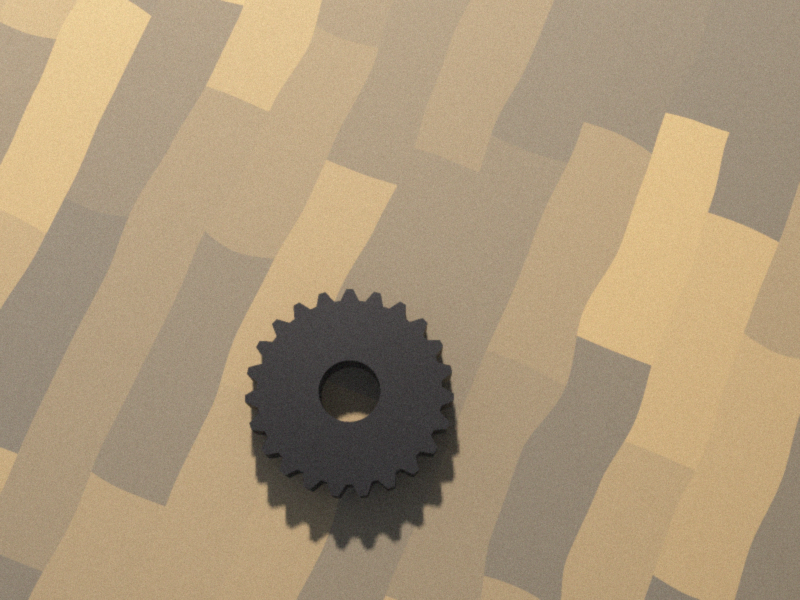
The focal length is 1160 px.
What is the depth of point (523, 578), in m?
0.248
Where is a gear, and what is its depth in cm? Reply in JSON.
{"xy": [329, 352], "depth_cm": 24.9}
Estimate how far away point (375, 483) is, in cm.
25.1
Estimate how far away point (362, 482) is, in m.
0.243
